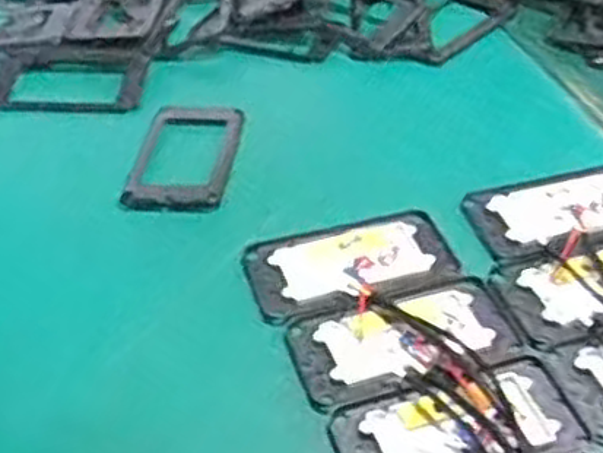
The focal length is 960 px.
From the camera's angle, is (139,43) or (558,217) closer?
(558,217)

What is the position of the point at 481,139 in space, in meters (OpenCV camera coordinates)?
(0.170, -0.082, 0.909)

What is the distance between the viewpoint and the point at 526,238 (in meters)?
0.772

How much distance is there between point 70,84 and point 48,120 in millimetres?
60

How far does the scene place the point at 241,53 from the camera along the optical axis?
1.030 meters

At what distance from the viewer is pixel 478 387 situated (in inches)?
25.11

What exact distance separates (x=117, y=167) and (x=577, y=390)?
1.505 ft

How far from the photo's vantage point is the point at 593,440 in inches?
24.16

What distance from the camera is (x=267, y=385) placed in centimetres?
66.4

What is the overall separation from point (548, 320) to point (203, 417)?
0.259 meters

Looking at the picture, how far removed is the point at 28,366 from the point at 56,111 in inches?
13.32

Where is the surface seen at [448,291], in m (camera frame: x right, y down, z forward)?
(0.112, 0.049, 0.723)

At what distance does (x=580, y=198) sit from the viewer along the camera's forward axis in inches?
31.62

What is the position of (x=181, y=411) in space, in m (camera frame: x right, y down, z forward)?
(-0.082, 0.128, 0.665)

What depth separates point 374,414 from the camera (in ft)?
2.088

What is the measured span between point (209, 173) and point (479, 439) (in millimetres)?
373

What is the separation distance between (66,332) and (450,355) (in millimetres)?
281

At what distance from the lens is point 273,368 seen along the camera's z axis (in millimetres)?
676

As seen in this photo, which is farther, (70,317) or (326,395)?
(70,317)

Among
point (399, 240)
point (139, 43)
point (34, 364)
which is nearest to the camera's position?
point (34, 364)

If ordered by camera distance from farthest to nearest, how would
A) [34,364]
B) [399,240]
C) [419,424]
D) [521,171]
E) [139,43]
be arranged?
[139,43] > [521,171] > [399,240] > [34,364] > [419,424]

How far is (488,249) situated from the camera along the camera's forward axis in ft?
2.514

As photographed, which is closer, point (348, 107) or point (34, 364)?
point (34, 364)
